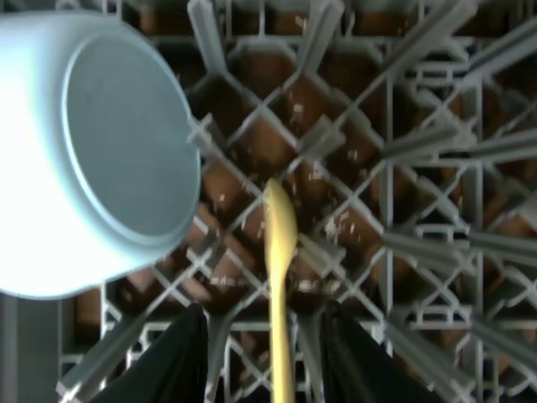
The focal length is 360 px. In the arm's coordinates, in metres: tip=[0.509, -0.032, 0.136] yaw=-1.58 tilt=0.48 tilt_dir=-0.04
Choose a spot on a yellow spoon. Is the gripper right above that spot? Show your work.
Yellow spoon: pixel (280, 235)
Where the gripper would land: (253, 267)
Offset right in the picture ≈ 0.014 m
Offset up in the picture ≈ 0.021 m
Picture right, in the arm's axes = (cos(yaw), sin(yaw)) = (cos(-1.58), sin(-1.58)) = (-0.009, -1.000)
Picture up, in the arm's axes = (-sin(yaw), cos(yaw)) = (1.000, -0.009)
Move = offset right × picture right + offset up × picture up = 0.014 × (-0.009, -1.000) + 0.021 × (1.000, -0.009) = (0.021, -0.014) m
New position = tip + move = (0.509, -0.032) + (0.021, -0.014) = (0.530, -0.046) m
Length of the move = √(0.021² + (-0.014)²) = 0.025 m
Lined up (within 0.02 m)? 0.025 ≥ 0.02, so no
